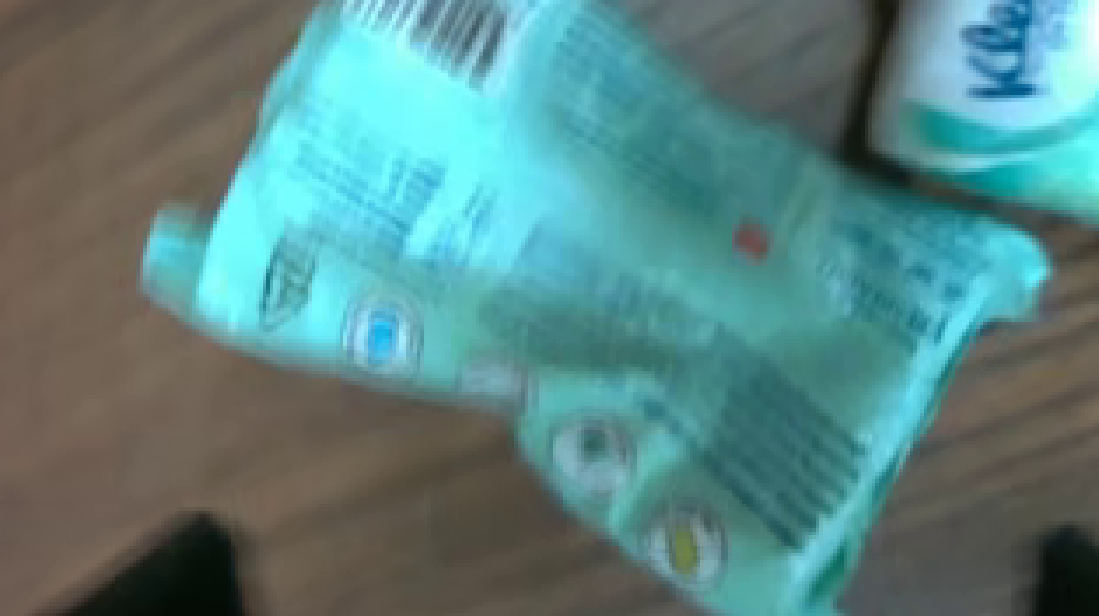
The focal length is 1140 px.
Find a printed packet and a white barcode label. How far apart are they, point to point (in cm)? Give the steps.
Printed packet: at (523, 239), depth: about 17.1 cm
White barcode label: at (432, 8), depth: about 17.4 cm
Gap in the image plane: about 3.8 cm
Depth gap = 17.4 - 17.1 = 0.3 cm
Straight-line distance = sqrt(gap in the image plane^2 + depth gap^2) = sqrt(3.8^2 + 0.3^2) = 3.8 cm
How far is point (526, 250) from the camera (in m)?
0.17
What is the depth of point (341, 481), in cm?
19.2
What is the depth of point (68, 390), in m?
0.19
